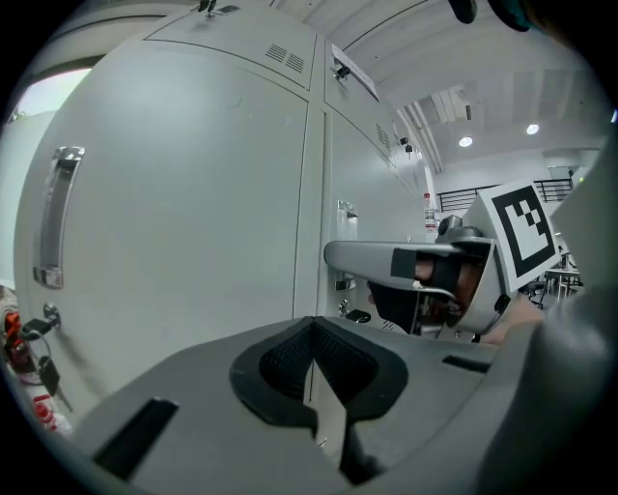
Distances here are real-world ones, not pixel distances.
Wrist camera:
distance from the point at <221, 331> to the point at <344, 266> is roughly 11cm
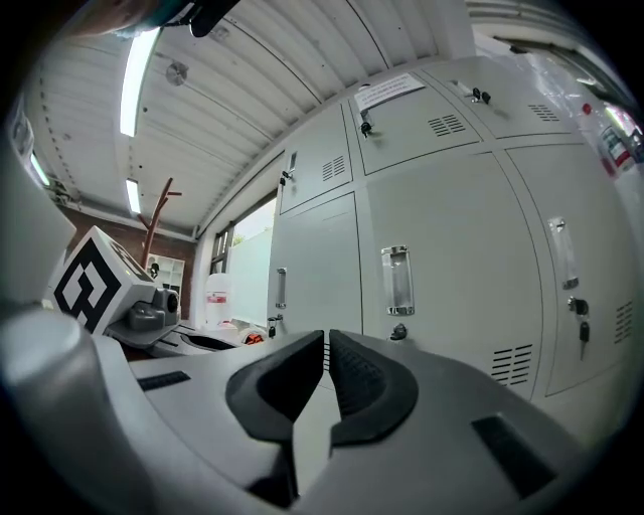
distance from the point at <237, 161> to the point at <385, 315> is roughly 248cm
